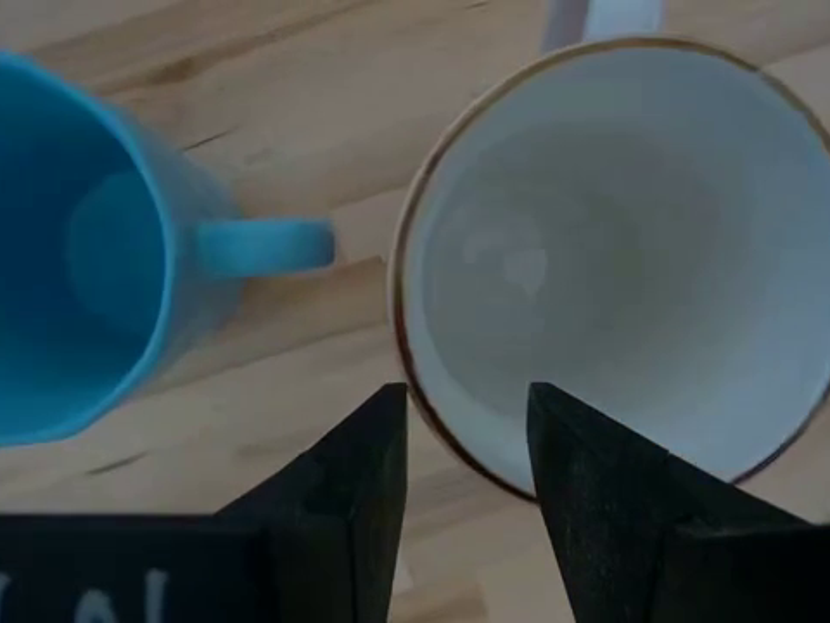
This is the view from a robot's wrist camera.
how far ahead along the gripper direction is the pale mug seen at (630, 262)
(a) 73 millimeters
(b) 103 millimeters
=> (a) 73 millimeters
What is the remaining forward travel for the fingers to reach the handle seen at (279, 244)?
(a) 62 millimeters
(b) 28 millimeters
(c) 92 millimeters
(d) 41 millimeters
=> (d) 41 millimeters
find the forward offset of the smooth blue mug seen at (61, 250) from the fingertips along the approach axis
(a) 37 millimeters
(b) 62 millimeters
(c) 104 millimeters
=> (c) 104 millimeters
